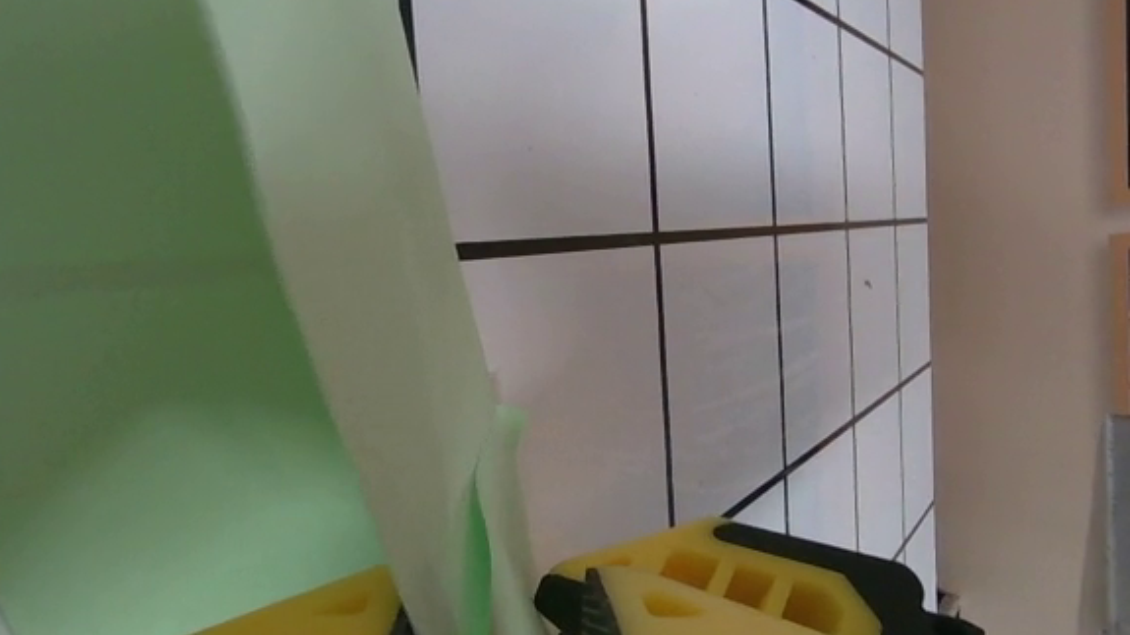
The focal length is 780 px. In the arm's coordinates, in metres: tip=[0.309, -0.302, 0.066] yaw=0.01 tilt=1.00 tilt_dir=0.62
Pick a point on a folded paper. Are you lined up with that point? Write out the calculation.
Folded paper: pixel (109, 274)
Spot straight below the gripper: (240, 532)
Error right in the image ≈ -0.023 m
Error up in the image ≈ 0.041 m
Image right, in the arm's axes = (cos(yaw), sin(yaw)) = (cos(0.01), sin(0.01)) = (1.000, 0.010)
Image up, in the arm's axes = (-sin(yaw), cos(yaw)) = (-0.010, 1.000)
Move = error right × image right + error up × image up = -0.023 × (1.000, 0.010) + 0.041 × (-0.010, 1.000) = (-0.023, 0.041) m
Goal = tip + move = (0.309, -0.302) + (-0.023, 0.041) = (0.286, -0.261) m
Length of the move = √((-0.023)² + 0.041²) = 0.047 m
Lined up (within 0.02 m)? 0.047 ≥ 0.02, so no
